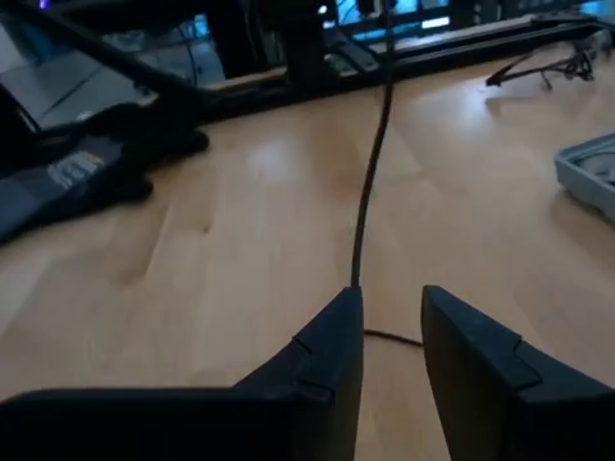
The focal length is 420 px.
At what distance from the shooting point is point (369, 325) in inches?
8.53

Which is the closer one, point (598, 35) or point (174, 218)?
point (174, 218)

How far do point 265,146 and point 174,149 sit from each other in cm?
9.5

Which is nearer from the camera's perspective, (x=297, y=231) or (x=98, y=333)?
(x=98, y=333)

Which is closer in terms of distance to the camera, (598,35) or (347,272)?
(347,272)

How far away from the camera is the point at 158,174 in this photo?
0.43 m

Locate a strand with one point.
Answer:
(374,154)

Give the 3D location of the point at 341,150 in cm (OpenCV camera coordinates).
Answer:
(3.3, -7.5, 39.2)

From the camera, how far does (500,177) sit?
29.9 centimetres

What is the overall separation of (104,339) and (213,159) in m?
0.23

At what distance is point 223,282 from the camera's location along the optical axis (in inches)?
10.75

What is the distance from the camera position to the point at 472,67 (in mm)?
509

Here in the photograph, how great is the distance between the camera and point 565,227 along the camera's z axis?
0.24 metres

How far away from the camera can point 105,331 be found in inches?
10.30

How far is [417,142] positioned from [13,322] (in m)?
0.33

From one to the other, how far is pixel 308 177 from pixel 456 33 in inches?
15.85

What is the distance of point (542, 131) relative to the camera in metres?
0.34

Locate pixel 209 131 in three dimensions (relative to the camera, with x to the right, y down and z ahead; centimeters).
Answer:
(-11.4, -11.7, 50.6)
